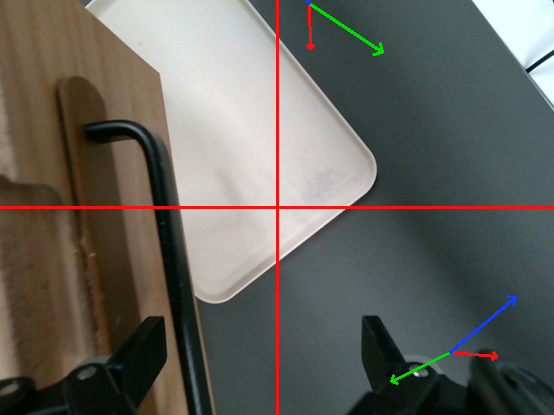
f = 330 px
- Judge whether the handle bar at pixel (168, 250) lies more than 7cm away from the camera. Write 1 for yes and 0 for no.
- 1
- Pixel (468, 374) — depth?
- 39.0cm
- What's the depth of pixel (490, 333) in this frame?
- 38.5cm
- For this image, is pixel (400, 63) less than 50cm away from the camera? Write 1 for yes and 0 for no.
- 1
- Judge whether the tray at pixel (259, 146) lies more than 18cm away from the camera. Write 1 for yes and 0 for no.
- 1
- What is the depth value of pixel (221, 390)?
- 41.8cm
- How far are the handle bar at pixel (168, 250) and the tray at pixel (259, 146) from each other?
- 26.9cm
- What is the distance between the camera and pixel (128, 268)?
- 16.7cm
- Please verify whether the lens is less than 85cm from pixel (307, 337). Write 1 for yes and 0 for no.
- 1
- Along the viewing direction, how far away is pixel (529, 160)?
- 36.8cm
